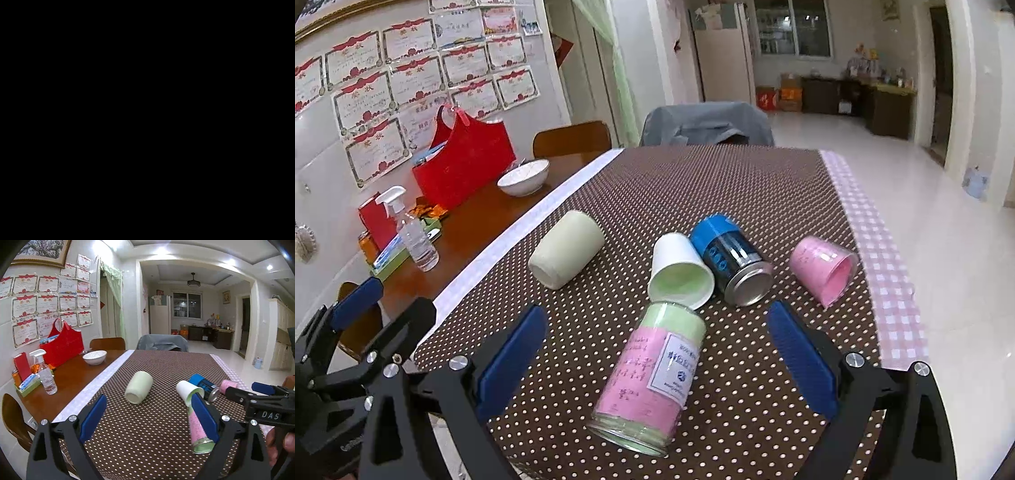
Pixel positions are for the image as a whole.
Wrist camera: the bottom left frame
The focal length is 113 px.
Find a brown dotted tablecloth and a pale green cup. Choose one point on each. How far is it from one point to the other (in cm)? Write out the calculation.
Brown dotted tablecloth: pixel (156, 424), depth ≈ 28.1 cm
Pale green cup: pixel (139, 386), depth ≈ 34.7 cm
Gap across the image ≈ 10.9 cm
Depth gap = 34.7 - 28.1 = 6.6 cm
Distance = sqrt(gap across the image^2 + depth gap^2) = sqrt(10.9^2 + 6.6^2) = 12.7 cm
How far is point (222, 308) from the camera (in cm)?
357.5
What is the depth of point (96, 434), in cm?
23.6
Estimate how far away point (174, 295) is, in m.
4.143
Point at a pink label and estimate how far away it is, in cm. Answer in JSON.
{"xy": [198, 432], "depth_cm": 20.4}
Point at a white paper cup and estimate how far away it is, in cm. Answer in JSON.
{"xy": [188, 389], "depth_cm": 34.1}
